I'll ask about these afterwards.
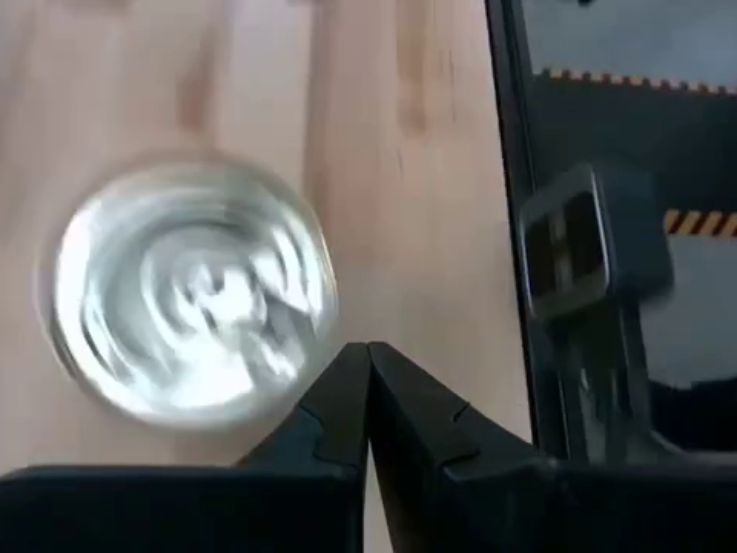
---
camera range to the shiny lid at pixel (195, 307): 16 cm
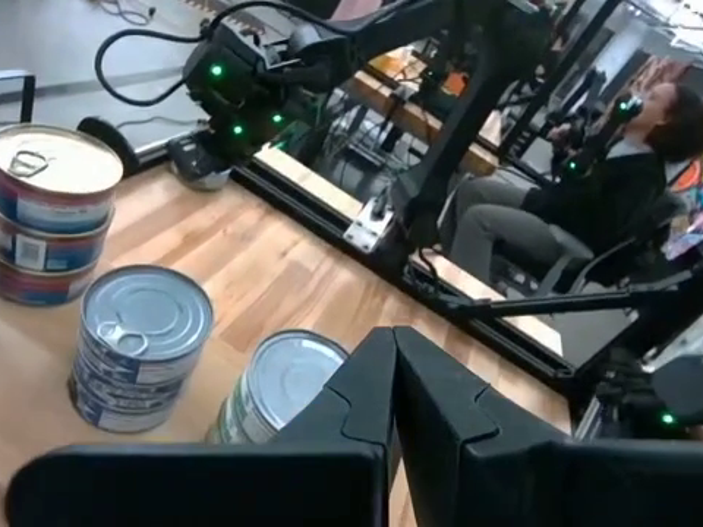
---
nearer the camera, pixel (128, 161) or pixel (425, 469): pixel (425, 469)
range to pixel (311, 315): 61 cm
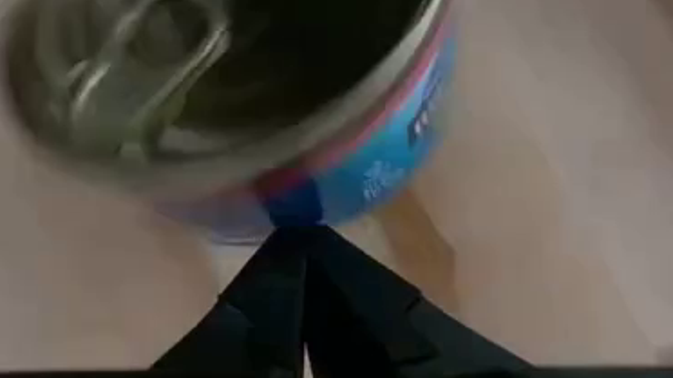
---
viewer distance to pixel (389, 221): 16 cm
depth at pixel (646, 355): 15 cm
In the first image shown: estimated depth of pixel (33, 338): 17 cm
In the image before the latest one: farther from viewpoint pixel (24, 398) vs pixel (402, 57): pixel (402, 57)
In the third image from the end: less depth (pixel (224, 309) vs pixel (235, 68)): pixel (224, 309)
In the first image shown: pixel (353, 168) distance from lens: 22 cm
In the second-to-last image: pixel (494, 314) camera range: 73 cm
